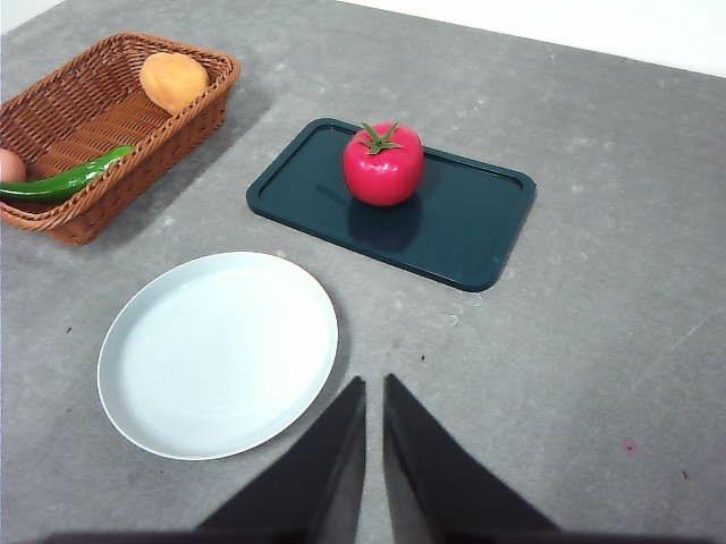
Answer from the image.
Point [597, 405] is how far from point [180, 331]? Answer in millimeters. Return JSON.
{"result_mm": 333}

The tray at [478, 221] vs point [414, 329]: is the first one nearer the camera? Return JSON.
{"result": false}

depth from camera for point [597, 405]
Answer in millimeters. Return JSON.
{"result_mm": 384}

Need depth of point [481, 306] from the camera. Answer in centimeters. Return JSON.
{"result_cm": 44.1}

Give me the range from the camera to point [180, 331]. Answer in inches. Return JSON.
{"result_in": 16.7}

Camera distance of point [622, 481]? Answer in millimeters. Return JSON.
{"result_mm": 350}

